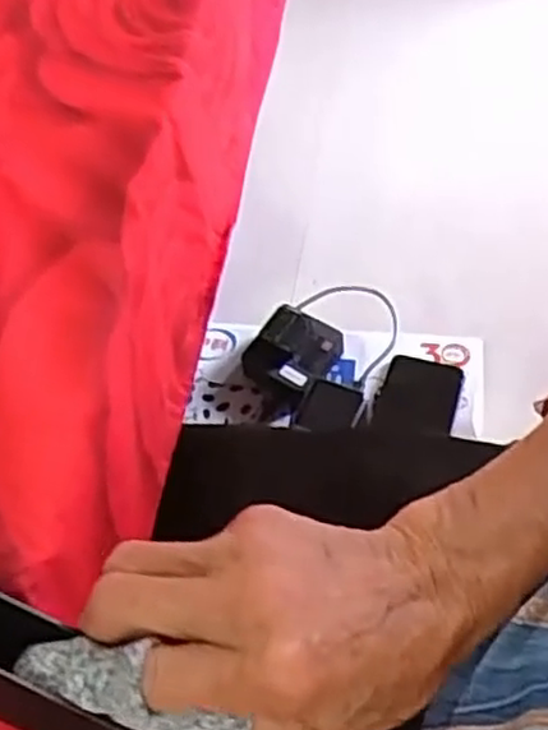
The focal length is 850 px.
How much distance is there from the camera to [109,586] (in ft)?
0.929

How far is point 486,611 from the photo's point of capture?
11.62 inches

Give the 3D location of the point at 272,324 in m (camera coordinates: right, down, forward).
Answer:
(-0.001, -0.038, 0.808)

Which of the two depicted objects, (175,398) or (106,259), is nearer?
(106,259)

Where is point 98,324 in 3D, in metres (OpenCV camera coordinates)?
(-0.076, -0.018, 0.381)

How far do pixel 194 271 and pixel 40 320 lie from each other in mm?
150

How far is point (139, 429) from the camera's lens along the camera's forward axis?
417 millimetres

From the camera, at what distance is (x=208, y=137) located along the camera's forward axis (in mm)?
530

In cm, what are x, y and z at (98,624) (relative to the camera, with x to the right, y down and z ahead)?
(-5.5, 8.2, 28.0)

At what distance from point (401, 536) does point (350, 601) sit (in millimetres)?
41

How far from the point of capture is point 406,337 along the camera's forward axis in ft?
2.751

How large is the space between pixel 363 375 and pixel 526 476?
48.9 cm

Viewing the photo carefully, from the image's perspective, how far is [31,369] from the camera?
1.202 ft

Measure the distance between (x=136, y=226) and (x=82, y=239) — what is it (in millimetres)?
27

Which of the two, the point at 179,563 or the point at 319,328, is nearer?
the point at 179,563

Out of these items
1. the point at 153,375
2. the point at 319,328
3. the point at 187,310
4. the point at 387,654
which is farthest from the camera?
the point at 319,328

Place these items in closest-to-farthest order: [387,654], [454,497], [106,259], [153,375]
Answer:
[387,654], [454,497], [106,259], [153,375]

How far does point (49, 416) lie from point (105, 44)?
0.783 ft

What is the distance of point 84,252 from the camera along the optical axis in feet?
1.290

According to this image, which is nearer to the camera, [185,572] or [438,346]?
[185,572]

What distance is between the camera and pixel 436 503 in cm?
32.2

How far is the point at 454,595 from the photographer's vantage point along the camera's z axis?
29.6cm

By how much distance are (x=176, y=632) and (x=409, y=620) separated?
7.6cm
